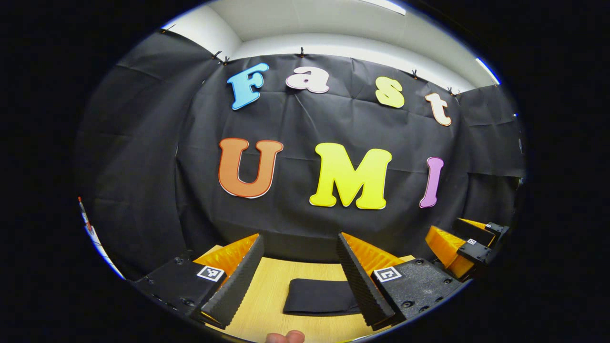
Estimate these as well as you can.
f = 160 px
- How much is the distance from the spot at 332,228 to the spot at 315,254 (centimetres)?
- 17.1 cm
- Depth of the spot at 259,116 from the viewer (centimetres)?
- 71.0 cm
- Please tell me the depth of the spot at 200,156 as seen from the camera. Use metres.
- 0.662 m
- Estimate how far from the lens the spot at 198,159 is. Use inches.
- 25.9 in
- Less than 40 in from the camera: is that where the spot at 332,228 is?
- Yep
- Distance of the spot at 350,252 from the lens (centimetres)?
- 10.3 cm
